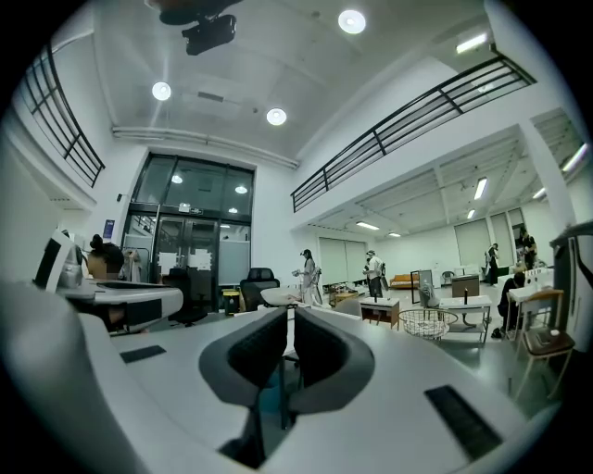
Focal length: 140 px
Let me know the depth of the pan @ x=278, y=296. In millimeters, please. Around 912 millimeters
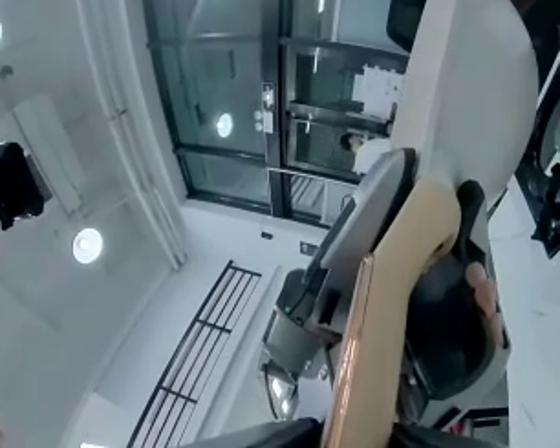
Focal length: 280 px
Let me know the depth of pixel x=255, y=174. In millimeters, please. Around 4433 millimeters
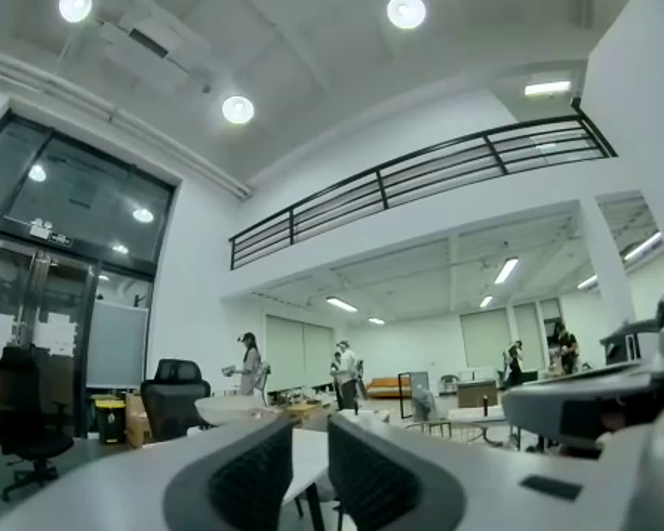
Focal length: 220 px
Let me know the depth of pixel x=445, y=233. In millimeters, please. Around 2350 millimeters
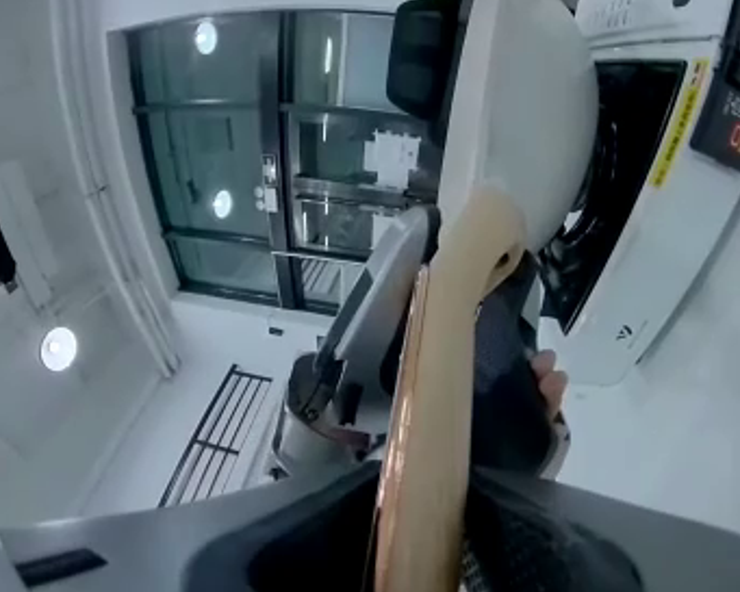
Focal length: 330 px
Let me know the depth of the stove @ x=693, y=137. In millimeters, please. Around 115 millimeters
